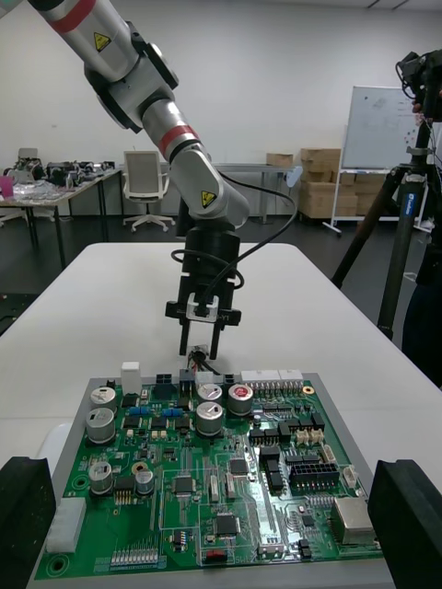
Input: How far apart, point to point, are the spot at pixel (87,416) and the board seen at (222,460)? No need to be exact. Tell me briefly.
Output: ~4 inches
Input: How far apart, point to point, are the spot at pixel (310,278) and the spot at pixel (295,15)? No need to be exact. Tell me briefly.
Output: ~187 inches
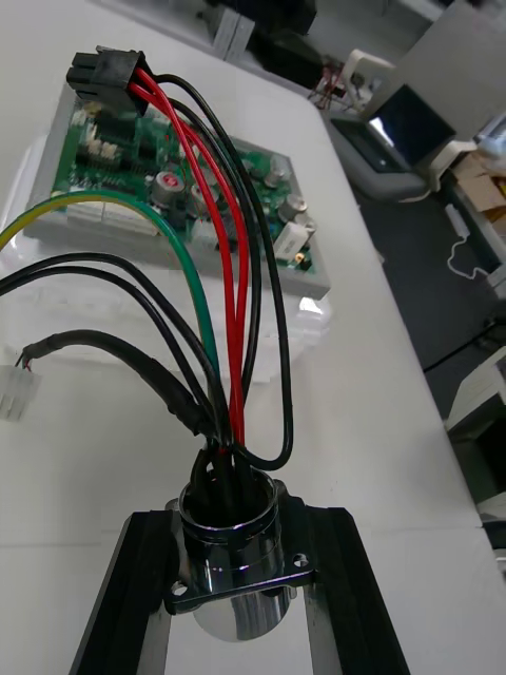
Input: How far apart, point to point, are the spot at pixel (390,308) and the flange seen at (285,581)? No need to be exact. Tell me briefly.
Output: ~21 inches
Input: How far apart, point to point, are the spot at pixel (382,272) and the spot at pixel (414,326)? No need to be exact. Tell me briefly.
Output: ~55 inches
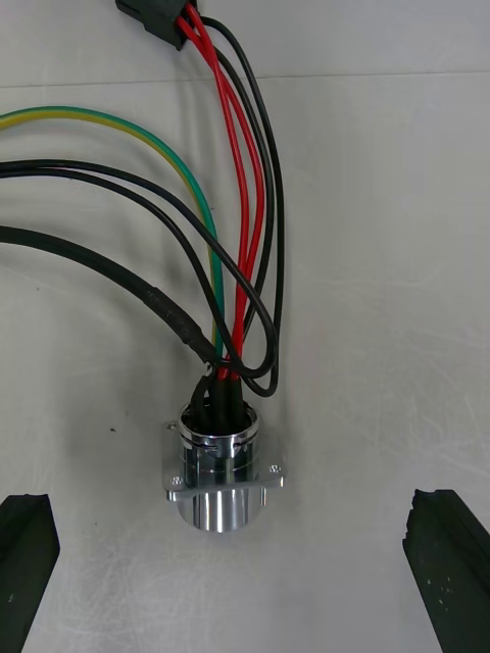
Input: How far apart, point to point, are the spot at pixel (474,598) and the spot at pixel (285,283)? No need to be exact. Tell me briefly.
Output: ~3 inches
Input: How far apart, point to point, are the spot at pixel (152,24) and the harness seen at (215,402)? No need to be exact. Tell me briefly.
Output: ~5 inches
